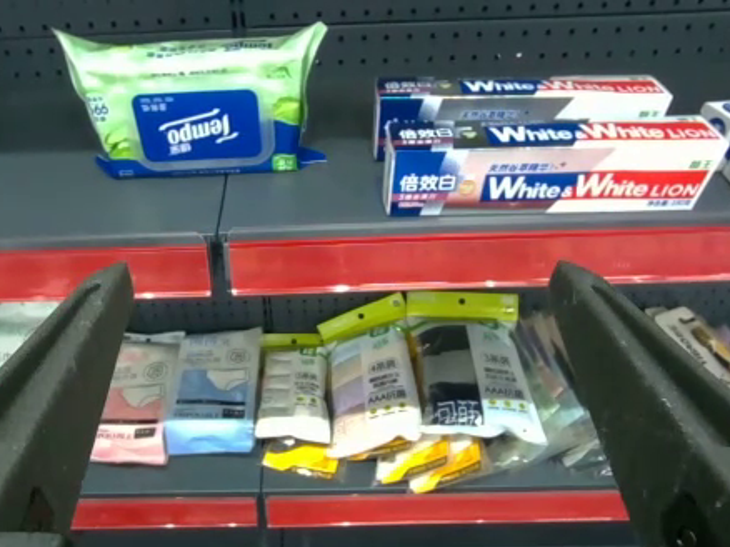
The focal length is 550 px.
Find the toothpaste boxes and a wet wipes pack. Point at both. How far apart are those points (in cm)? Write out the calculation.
Toothpaste boxes: at (530, 142), depth ≈ 35.9 cm
Wet wipes pack: at (192, 100), depth ≈ 40.2 cm
Gap across the image ≈ 23.5 cm
Depth gap = 40.2 - 35.9 = 4.3 cm
Total distance = √(gap across the image² + depth gap²) = √(23.5² + 4.3²) = 23.9 cm
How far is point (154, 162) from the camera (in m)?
0.441
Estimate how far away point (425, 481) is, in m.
0.658
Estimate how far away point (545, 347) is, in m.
0.760
